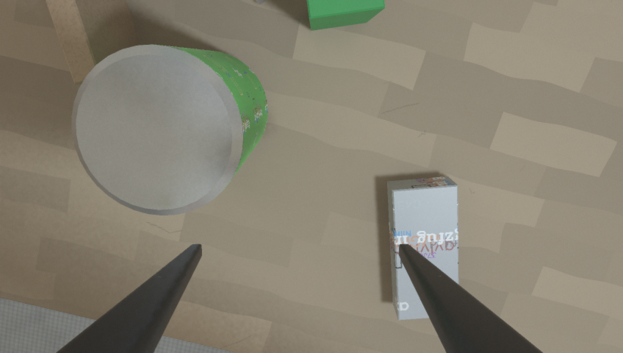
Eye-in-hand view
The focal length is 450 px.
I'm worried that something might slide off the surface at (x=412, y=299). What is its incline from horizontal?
0°

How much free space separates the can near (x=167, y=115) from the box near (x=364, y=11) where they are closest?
0.044 meters

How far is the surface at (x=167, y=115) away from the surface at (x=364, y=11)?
0.100 meters

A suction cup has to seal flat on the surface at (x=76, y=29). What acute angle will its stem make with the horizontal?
90°

